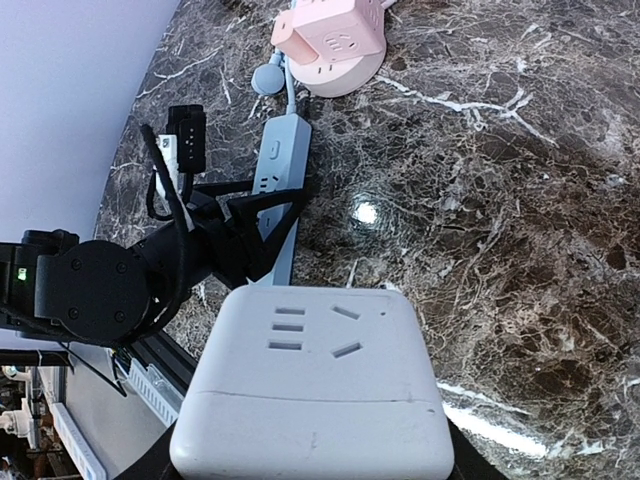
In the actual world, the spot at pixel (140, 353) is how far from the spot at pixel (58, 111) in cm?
I get 51.9 centimeters.
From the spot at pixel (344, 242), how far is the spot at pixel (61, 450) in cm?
Close to 338.5 centimeters.
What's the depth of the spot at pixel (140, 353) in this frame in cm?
46.1 centimeters from the camera.
